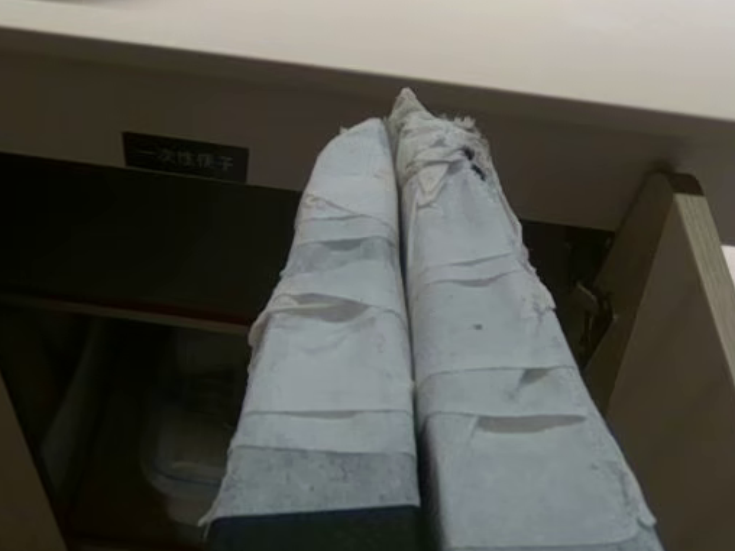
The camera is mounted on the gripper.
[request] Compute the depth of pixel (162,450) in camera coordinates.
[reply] 36.6in
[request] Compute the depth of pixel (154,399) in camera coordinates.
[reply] 36.9in
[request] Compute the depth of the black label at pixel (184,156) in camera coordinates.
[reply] 19.1in
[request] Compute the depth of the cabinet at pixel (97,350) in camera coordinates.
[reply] 42.6in
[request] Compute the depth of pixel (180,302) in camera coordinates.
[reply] 30.7in
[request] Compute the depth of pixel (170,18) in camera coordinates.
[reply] 16.8in
